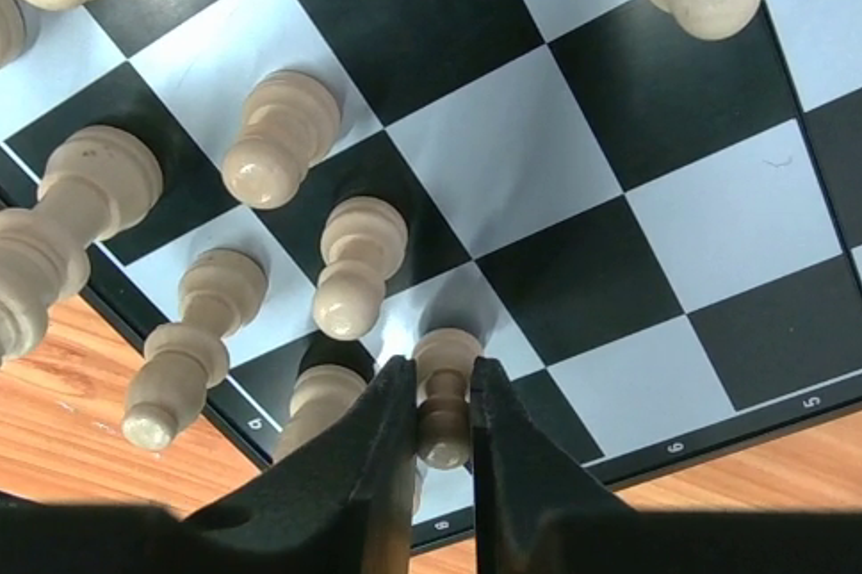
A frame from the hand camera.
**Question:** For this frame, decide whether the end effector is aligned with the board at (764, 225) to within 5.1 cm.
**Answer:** no

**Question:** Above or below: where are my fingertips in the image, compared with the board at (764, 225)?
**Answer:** below

